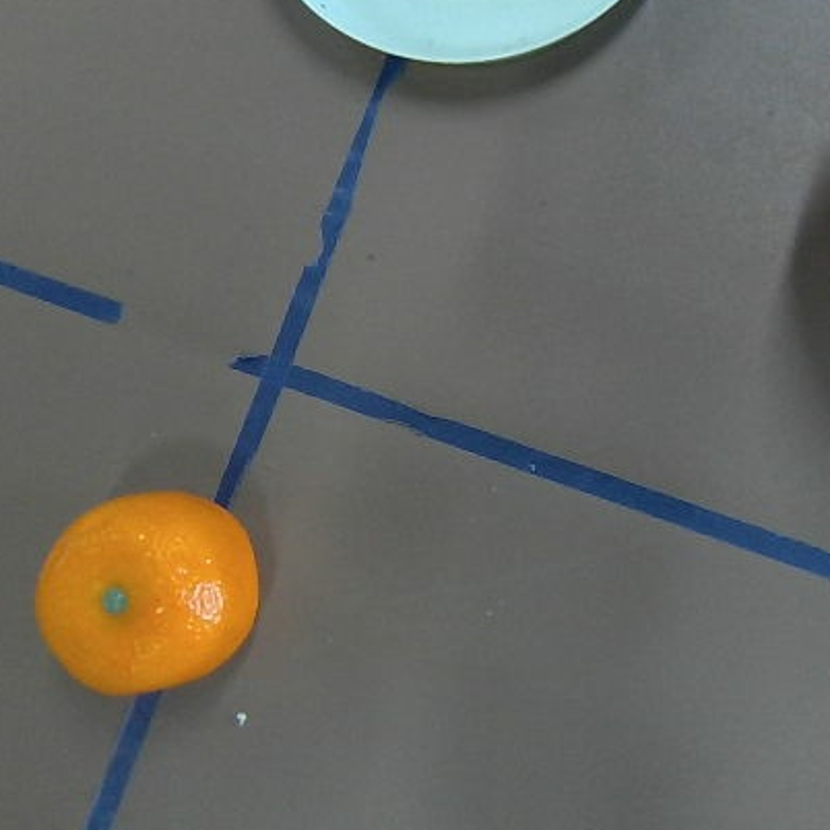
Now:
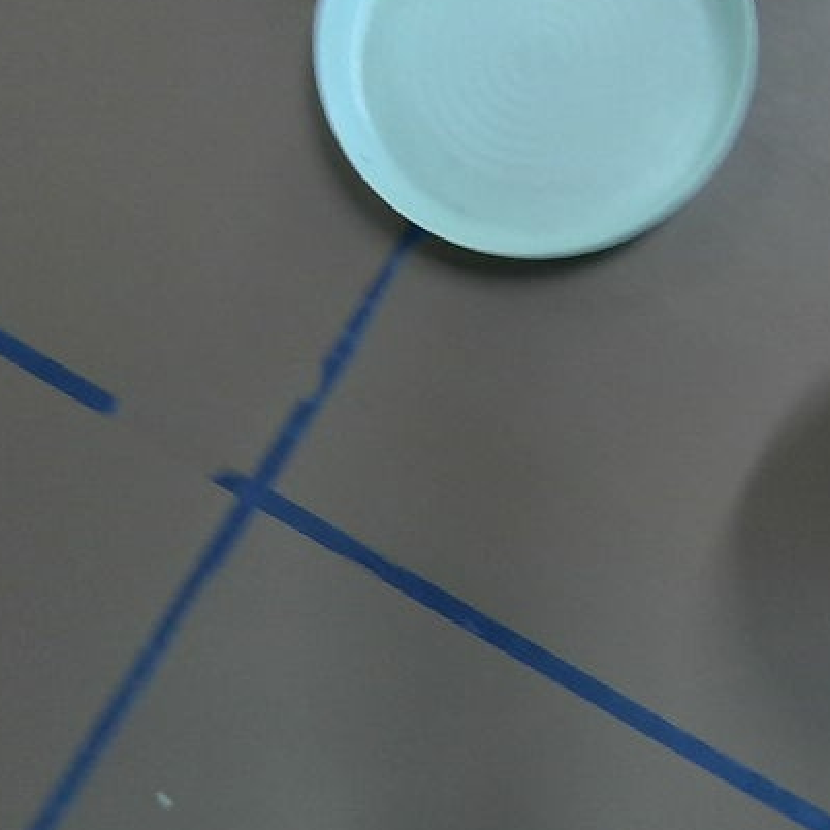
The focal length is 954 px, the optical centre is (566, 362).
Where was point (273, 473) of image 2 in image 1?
[293, 348]
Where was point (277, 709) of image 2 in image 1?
[340, 593]
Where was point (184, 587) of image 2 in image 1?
[222, 484]
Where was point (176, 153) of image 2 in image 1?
[141, 54]
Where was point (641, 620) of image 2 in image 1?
[707, 421]
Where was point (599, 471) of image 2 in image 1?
[630, 274]
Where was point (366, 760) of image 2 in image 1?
[444, 630]
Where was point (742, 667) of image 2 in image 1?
[829, 450]
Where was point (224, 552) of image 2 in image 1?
[256, 439]
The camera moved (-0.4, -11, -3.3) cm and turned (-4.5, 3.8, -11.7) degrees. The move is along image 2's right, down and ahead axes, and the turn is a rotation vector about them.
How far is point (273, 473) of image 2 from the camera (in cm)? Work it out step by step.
In image 1: (293, 348)
Lens distortion: small
Corrected for the turn = (293, 348) rotated by (4.5, -3.8, 11.7) degrees = (238, 209)
Disparity in y = 209 - 473 = -264 px
Pixels from centre = 209 - 362 = -153 px
Depth = (focal length * move down - pixels from centre * move ahead) / disparity = (954 * (-11) - (-153) * (-3.3)) / (-264) = (-10494 - 504.9) / (-264) = -10998.9 / (-264) = 41.7 cm
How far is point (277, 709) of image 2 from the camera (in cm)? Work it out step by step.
In image 1: (340, 593)
Lens distortion: small
Corrected for the turn = (340, 593) rotated by (4.5, -3.8, 11.7) degrees = (241, 462)
Disparity in y = 462 - 709 = -247 px
Pixels from centre = 462 - 362 = 100 px
Depth = (focal length * move down - pixels from centre * move ahead) / disparity = (954 * (-11) - 100 * (-3.3)) / (-247) = (-10494 - (-330)) / (-247) = -10164 / (-247) = 41.1 cm
